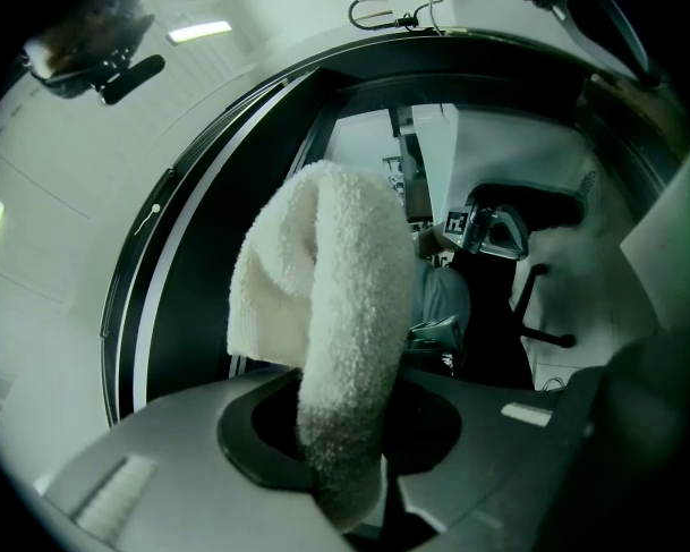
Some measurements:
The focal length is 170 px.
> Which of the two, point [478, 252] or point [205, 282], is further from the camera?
point [478, 252]
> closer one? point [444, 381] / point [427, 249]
point [444, 381]
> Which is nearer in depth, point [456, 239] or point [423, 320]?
point [456, 239]
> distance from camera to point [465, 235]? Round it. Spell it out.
thirty-five centimetres
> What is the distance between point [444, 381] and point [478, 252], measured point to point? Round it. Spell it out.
forty-one centimetres
